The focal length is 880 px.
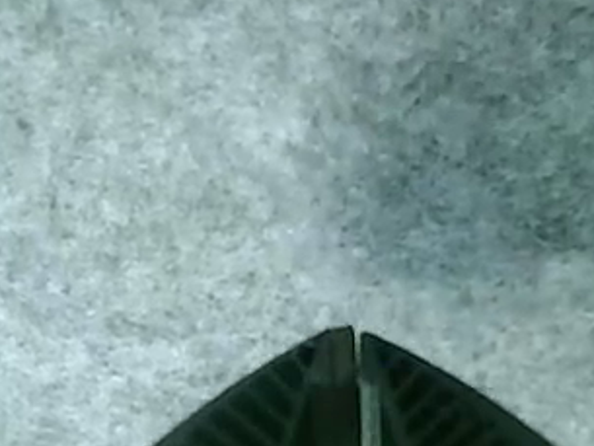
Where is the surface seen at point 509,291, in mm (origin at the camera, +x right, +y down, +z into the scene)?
(34, 11, 138)

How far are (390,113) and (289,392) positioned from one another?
4.4 cm

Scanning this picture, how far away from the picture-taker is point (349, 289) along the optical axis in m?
0.142

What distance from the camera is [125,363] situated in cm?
15.3

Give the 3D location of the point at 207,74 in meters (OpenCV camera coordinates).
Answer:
(-0.013, -0.022, 0.133)

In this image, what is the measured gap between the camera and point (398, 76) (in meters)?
0.128

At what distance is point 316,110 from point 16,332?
64 mm

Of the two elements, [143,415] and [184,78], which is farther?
[143,415]

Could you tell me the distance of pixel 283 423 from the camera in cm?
11.0

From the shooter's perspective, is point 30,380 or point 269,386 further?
point 30,380

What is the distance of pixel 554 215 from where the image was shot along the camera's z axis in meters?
0.132

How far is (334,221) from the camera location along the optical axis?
0.138m

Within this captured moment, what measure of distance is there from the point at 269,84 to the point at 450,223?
0.035 metres

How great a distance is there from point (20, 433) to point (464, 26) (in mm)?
103

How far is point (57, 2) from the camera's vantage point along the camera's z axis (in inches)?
5.20

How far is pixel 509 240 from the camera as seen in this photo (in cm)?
13.5

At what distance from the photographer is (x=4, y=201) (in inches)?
5.71

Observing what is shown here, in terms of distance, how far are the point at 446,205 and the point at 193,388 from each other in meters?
0.054

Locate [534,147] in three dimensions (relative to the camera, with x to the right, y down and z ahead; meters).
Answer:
(0.036, -0.011, 0.129)

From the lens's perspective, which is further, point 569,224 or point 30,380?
point 30,380

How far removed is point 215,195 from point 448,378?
47 mm
